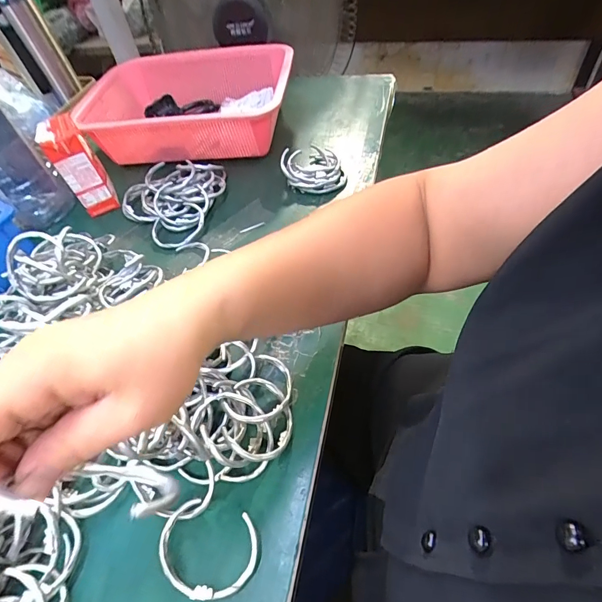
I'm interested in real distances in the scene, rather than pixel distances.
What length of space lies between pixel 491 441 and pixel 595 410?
0.049 meters

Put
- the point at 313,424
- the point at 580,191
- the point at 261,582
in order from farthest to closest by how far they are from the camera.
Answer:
the point at 313,424 → the point at 261,582 → the point at 580,191

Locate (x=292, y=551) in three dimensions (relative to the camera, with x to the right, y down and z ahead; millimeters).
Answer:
(-6, 168, 263)

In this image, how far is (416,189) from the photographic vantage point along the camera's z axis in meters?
0.287

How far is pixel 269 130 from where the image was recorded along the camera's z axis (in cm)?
50.4

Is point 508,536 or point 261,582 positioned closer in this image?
point 508,536

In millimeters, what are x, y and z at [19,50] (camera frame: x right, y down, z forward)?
(-405, -361, 561)

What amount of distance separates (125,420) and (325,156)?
439 mm

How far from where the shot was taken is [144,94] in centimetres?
63.8

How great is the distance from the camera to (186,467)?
30.4 centimetres

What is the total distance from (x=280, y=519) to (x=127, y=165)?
519 millimetres

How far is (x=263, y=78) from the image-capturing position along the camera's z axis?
61.1 cm

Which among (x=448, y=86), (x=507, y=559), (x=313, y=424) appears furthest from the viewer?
(x=448, y=86)

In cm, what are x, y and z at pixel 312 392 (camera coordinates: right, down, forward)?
(1.0, 7.8, 33.3)

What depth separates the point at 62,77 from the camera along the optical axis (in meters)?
0.615

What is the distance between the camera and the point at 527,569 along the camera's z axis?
0.157m

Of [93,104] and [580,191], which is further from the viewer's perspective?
[93,104]

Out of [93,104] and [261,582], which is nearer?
[261,582]

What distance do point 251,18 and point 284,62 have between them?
13.6cm

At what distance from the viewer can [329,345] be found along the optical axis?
1.176 feet

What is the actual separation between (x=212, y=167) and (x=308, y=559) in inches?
21.21

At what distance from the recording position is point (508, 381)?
19.5 cm

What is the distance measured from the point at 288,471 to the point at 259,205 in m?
0.320
